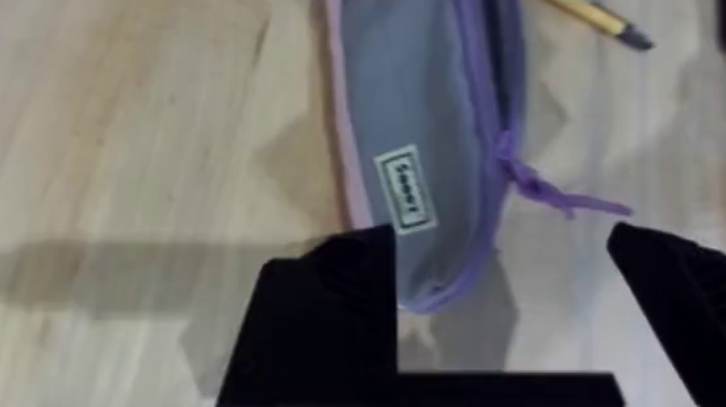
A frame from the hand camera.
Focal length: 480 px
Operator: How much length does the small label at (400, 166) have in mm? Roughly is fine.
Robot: 38 millimeters.
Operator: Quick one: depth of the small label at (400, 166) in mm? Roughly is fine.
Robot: 218 millimeters.
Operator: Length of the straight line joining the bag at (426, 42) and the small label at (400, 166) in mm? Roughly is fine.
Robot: 54 millimeters.
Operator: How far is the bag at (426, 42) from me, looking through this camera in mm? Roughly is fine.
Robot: 200 millimeters.
